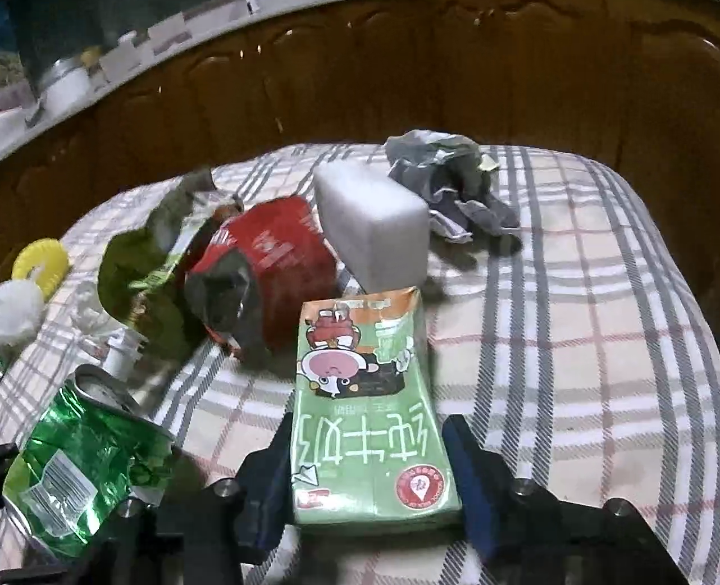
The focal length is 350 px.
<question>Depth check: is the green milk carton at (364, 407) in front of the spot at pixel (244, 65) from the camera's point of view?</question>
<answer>yes</answer>
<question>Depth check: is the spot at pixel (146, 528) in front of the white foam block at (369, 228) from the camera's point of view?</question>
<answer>yes</answer>
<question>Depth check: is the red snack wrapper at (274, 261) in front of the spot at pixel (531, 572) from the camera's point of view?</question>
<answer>no</answer>
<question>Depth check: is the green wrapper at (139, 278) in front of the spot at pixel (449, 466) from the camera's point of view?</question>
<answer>no</answer>
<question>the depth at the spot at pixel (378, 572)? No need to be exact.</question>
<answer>The camera sees the spot at pixel (378, 572) at a depth of 8 cm.</answer>
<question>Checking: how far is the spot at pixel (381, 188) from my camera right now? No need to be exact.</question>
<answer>The range from the camera to the spot at pixel (381, 188) is 15 cm.</answer>
